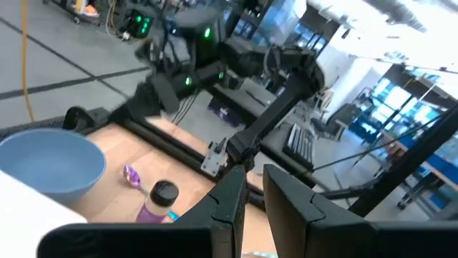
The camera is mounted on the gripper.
Query: From the tips of the fingers, how far forward along the approach axis is the white cutting board at pixel column 32, row 214? Give it in cm. Format: JSON
Result: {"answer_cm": 14.7}
Query: Could you work out how far sideways the hand has to go to line up with the white cutting board at pixel column 32, row 214? Give it in cm. Format: JSON Use signs: + is right.
Result: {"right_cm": -27.0}
Query: The white cutting board at pixel column 32, row 214: how far above or below the gripper axis, as the wrist camera sees it? Give it in cm. Format: JSON Positive means down.
Result: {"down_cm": 14.9}
